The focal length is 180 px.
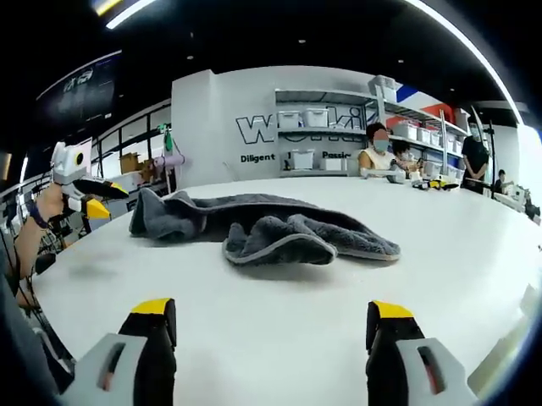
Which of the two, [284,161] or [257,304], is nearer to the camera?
[257,304]

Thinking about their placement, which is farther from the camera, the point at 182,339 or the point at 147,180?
the point at 147,180

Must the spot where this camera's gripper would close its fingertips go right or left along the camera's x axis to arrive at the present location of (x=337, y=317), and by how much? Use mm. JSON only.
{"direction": "right", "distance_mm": 48}

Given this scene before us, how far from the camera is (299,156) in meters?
2.246

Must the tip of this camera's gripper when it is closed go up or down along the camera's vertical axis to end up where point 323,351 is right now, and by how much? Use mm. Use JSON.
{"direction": "down", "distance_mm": 47}

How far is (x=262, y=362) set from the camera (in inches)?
3.96

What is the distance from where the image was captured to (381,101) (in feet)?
5.743

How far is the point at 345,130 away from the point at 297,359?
7.981ft

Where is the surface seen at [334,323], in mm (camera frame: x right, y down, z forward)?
(54, 92, 130)

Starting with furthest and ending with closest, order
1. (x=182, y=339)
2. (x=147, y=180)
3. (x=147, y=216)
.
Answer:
(x=147, y=180) → (x=147, y=216) → (x=182, y=339)

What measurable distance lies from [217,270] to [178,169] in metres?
2.839

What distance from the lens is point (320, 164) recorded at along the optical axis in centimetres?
242.1

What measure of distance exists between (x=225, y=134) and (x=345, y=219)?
2.753 meters

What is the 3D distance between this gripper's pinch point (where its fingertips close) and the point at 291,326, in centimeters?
3.9

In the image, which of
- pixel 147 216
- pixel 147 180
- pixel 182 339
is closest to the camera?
pixel 182 339

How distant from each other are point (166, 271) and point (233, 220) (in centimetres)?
14.2

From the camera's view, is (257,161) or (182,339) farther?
(257,161)

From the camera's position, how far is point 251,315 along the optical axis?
149mm

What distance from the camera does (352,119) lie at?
2.422 metres

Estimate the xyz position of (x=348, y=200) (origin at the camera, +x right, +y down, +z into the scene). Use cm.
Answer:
(23.5, -5.2, 51.3)

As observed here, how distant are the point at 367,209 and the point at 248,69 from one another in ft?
10.101

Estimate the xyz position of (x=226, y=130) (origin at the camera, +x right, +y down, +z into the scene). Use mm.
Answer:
(-715, -1379, 2528)

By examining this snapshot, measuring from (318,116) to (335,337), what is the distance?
224.1 centimetres

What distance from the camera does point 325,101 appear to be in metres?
2.286

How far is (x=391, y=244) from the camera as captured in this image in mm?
212

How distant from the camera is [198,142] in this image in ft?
7.944

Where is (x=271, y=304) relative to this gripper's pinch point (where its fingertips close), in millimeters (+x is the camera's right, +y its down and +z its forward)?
(-12, 30, 34)
